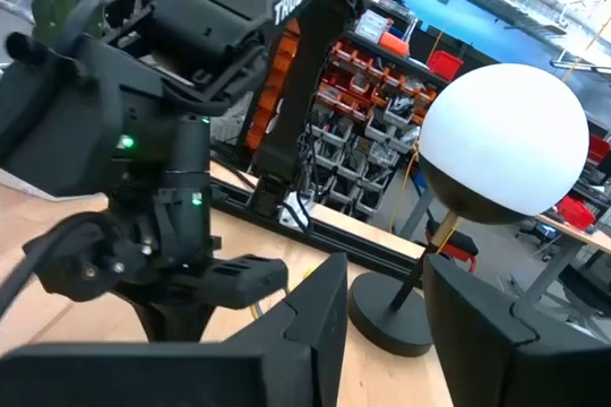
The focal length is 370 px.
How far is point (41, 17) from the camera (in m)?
0.409
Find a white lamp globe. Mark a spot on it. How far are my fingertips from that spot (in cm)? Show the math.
Where the fingertips would meet: at (383, 267), depth ≈ 10.9 cm
White lamp globe: at (502, 139), depth ≈ 39.8 cm
Ahead = object depth - fingertip depth = 39.8 - 10.9 = 28.9 cm
Right of the fingertips ≈ 16.0 cm
Down from the fingertips ≈ -9.1 cm
Total distance = √(ahead² + right² + down²) = √(28.9² + 16.0² + (-9.1)²) = 34.3 cm
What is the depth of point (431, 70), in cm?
210.7
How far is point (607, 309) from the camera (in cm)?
258.7
